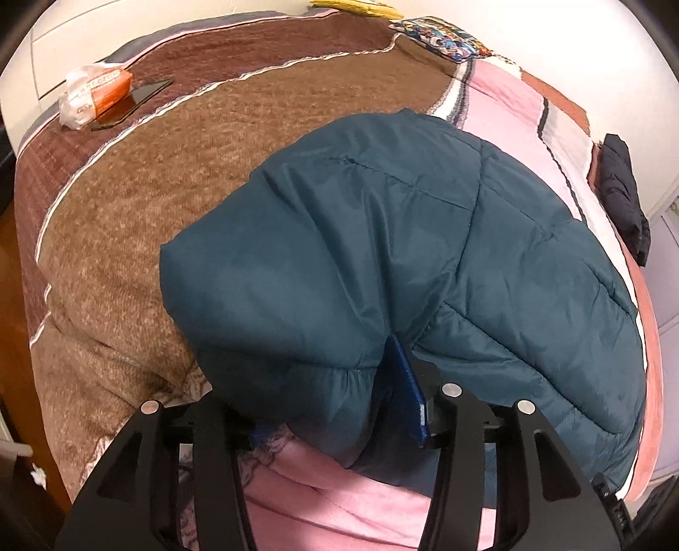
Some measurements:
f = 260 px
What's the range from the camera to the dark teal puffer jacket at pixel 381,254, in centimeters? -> I'd say 10.6 cm.
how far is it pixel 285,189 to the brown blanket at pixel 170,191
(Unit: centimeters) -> Approximately 14.6 cm.
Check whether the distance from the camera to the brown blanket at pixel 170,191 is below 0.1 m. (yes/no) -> no
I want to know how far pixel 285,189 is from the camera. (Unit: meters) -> It's 0.106 m away.
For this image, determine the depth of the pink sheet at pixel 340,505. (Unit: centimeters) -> 11.7 cm from the camera.
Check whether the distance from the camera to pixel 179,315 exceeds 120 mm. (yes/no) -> no
